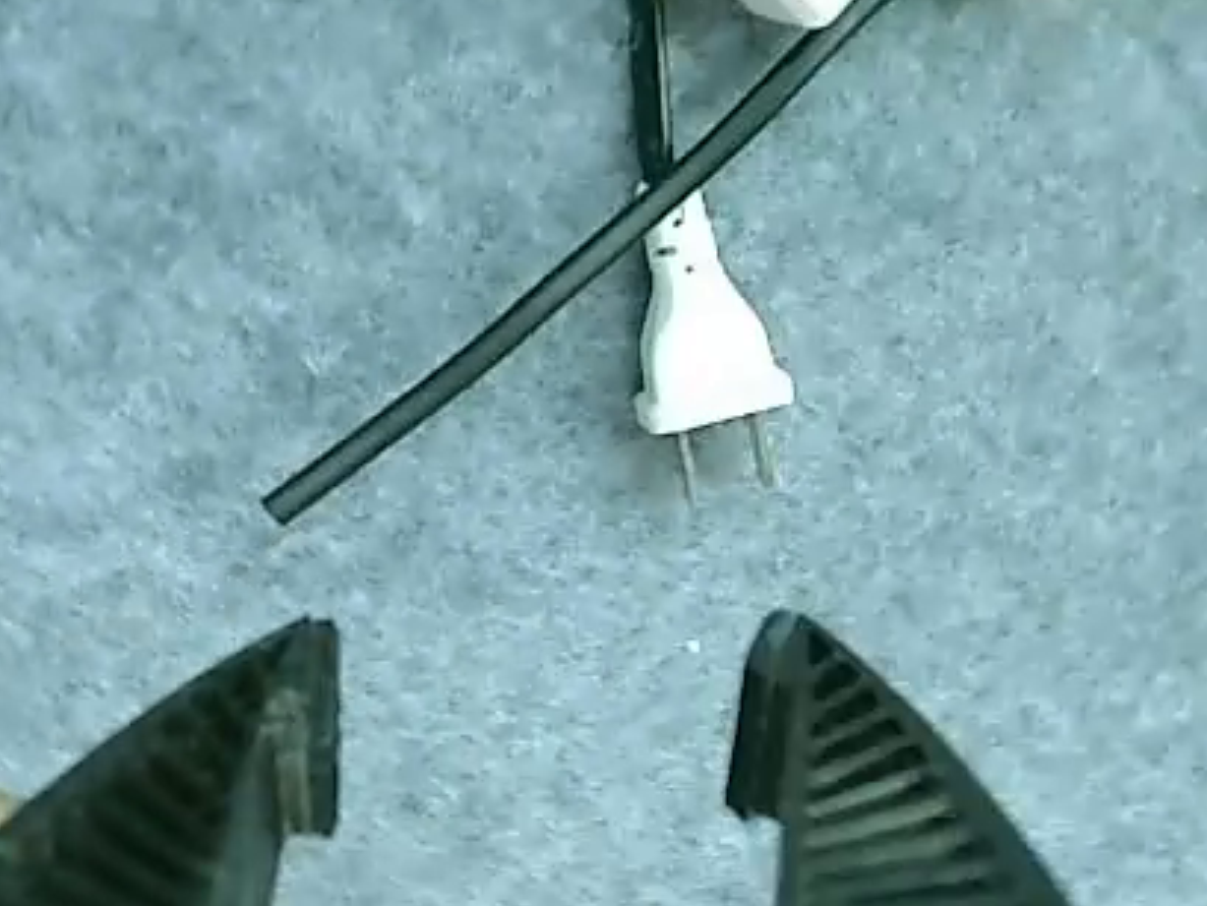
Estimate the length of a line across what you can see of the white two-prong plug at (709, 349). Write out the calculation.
True size ≈ 2.0 cm
Edge pixels: (643, 382), (759, 325)
Apparent size = √((759 - 643)² + (382 - 325)²) = 129 px
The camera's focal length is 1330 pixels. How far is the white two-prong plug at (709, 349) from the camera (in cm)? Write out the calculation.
Distance = focal length · true size / apparent size = 1330 · 2.0 / 129 = 20.6 cm
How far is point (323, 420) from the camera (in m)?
0.21
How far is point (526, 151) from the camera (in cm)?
20.5
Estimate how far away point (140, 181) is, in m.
0.20
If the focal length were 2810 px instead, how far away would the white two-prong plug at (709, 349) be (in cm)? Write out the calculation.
Distance = focal length · true size / apparent size = 2810 · 2.0 / 129 = 43.6 cm
